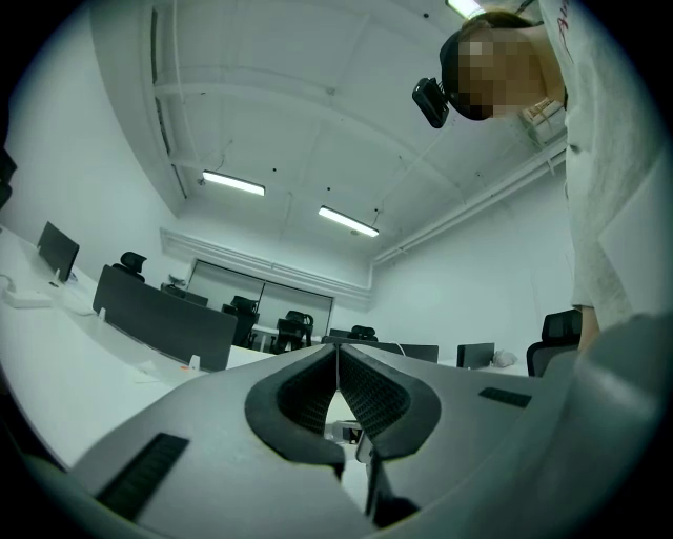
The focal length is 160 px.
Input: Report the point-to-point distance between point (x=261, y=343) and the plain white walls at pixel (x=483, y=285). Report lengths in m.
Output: 3.82 meters
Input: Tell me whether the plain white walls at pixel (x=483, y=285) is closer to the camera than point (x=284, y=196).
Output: Yep
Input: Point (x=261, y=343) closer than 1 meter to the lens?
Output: Nope
